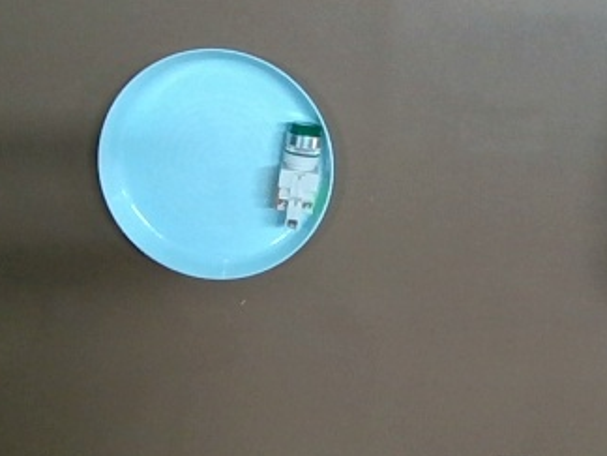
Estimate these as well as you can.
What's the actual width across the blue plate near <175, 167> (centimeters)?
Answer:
Side to side, the width of the blue plate near <175, 167> is about 18.7 cm.
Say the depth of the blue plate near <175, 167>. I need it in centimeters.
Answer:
The distance from the camera to the blue plate near <175, 167> is 58.4 cm.
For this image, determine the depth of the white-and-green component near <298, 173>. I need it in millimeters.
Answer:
Looking through the camera, the white-and-green component near <298, 173> is about 555 mm away.
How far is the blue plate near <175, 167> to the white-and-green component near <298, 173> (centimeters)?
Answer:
Measured in 3D, the distance from the blue plate near <175, 167> to the white-and-green component near <298, 173> is 10.5 cm.
